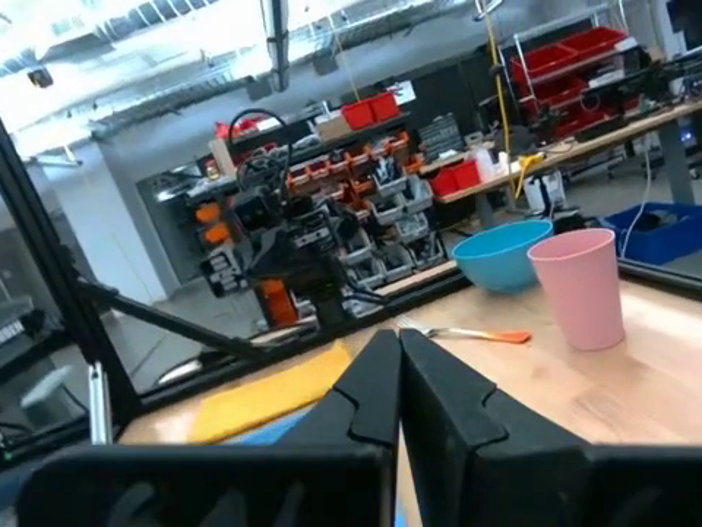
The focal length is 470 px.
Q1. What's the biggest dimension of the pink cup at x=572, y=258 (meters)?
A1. 0.122 meters

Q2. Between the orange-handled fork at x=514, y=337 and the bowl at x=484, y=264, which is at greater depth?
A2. The bowl

